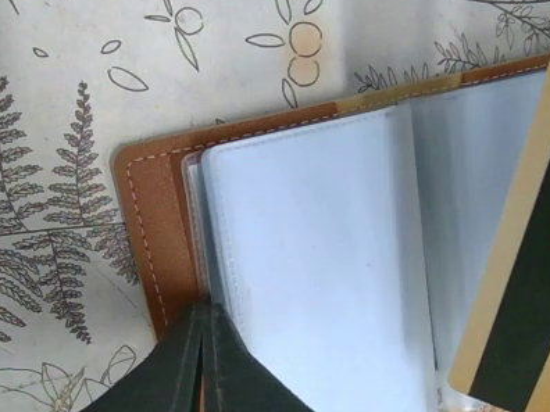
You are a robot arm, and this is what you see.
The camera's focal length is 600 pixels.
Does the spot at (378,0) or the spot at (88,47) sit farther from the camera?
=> the spot at (378,0)
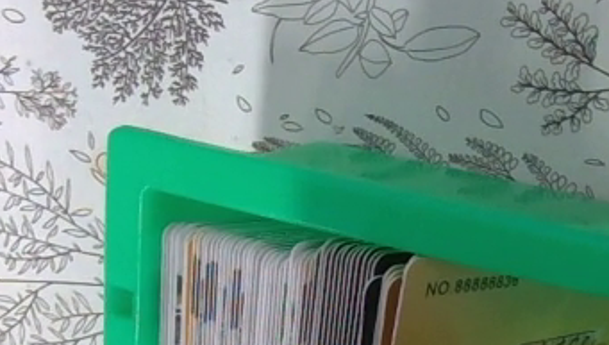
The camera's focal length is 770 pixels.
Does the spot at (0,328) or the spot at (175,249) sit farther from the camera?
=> the spot at (0,328)
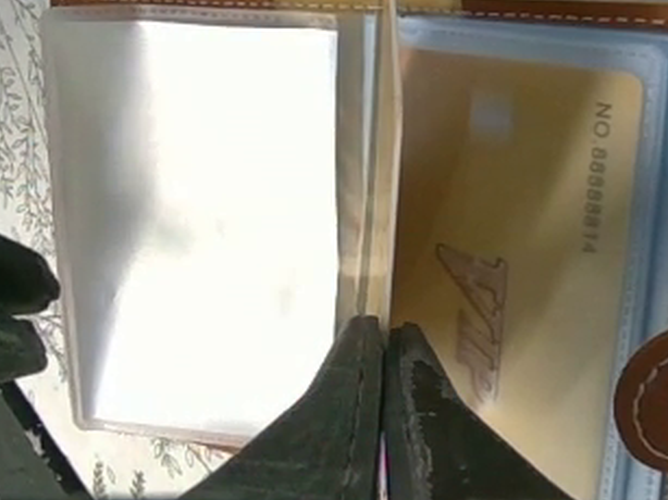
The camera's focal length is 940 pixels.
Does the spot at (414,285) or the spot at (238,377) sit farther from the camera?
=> the spot at (238,377)
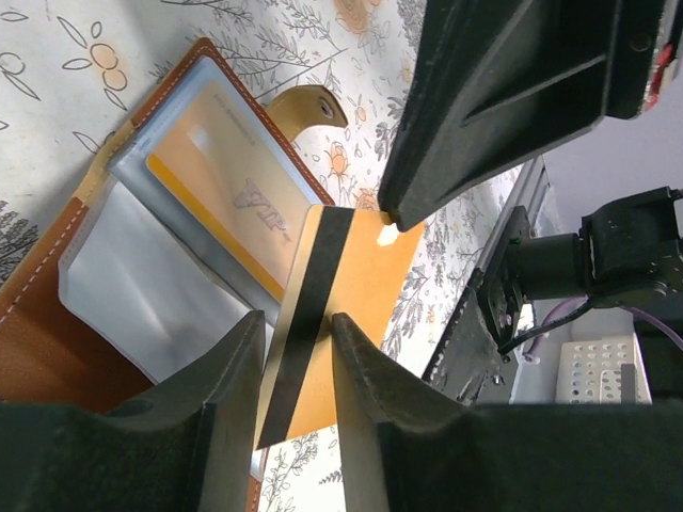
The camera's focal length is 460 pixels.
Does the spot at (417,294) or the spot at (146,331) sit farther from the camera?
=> the spot at (417,294)
